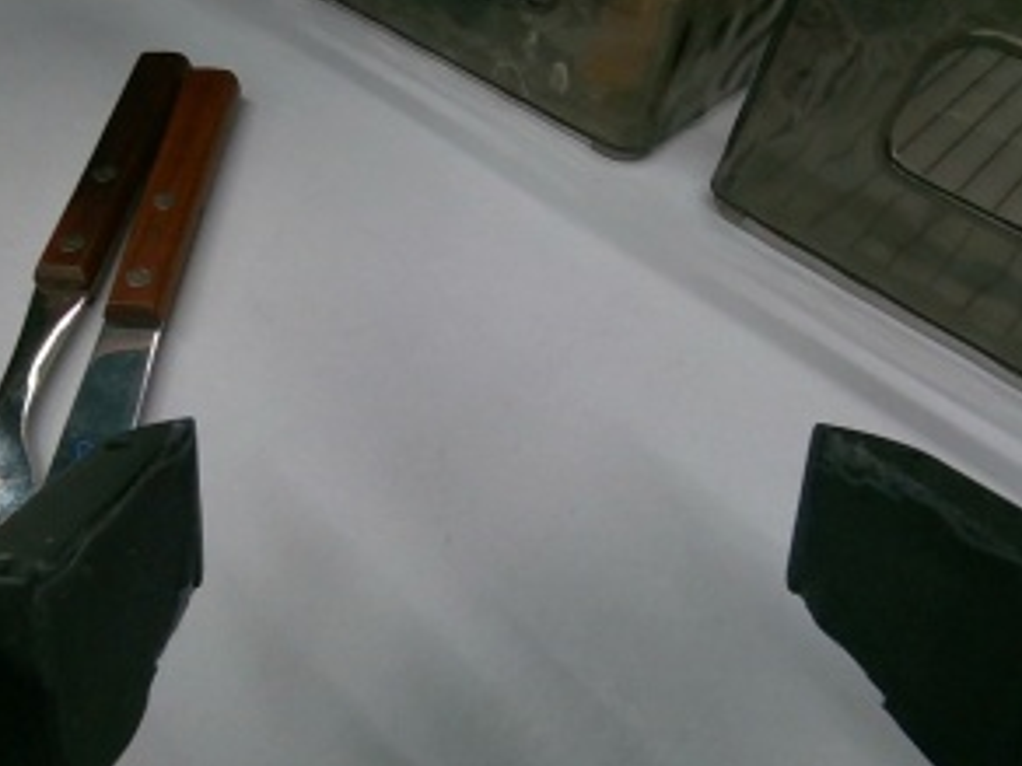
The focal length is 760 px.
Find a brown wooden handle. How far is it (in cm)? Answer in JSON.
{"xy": [166, 225], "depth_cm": 18.2}
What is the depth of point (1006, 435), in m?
0.17
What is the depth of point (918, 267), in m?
0.18
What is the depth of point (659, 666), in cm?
13.1
